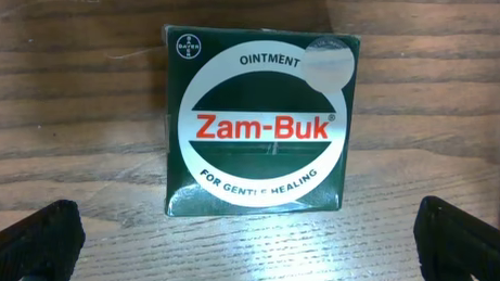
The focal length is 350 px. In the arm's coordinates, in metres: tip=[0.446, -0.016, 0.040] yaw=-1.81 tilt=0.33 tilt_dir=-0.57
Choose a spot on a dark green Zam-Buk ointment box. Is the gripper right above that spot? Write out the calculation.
Dark green Zam-Buk ointment box: pixel (260, 122)
Going straight down, the gripper lands at: (230, 186)
Offset right in the image ~ 0.009 m
Offset up in the image ~ 0.022 m
Image right, in the arm's axes = (cos(yaw), sin(yaw)) = (cos(-1.81), sin(-1.81)) = (-0.237, -0.972)
Image up, in the arm's axes = (-sin(yaw), cos(yaw)) = (0.972, -0.237)
Move = offset right * image right + offset up * image up = 0.009 * (-0.237, -0.972) + 0.022 * (0.972, -0.237) = (0.019, -0.014) m
Target = tip + move = (0.446, -0.016) + (0.019, -0.014) = (0.465, -0.030) m
Length of the move = sqrt(0.019**2 + (-0.014)**2) = 0.024 m
Lined up (within 0.02 m)? 0.024 >= 0.02, so no
